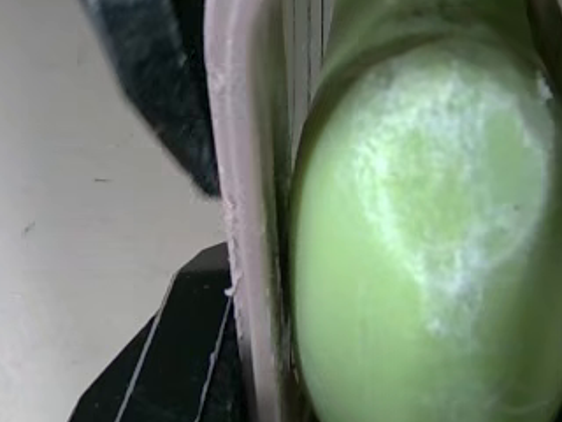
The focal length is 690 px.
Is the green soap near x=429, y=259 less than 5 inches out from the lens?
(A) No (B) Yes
B

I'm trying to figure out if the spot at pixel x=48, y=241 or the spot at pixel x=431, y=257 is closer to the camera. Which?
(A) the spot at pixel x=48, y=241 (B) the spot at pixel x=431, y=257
B

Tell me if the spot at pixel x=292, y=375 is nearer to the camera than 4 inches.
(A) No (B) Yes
B

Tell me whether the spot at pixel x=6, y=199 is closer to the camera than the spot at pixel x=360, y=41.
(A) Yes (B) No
B

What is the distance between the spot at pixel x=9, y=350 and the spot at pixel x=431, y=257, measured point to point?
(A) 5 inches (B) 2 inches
A

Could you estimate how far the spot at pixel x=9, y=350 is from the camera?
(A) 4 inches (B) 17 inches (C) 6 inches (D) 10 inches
C

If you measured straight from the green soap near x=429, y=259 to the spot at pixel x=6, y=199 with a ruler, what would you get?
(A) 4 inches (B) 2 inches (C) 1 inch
A

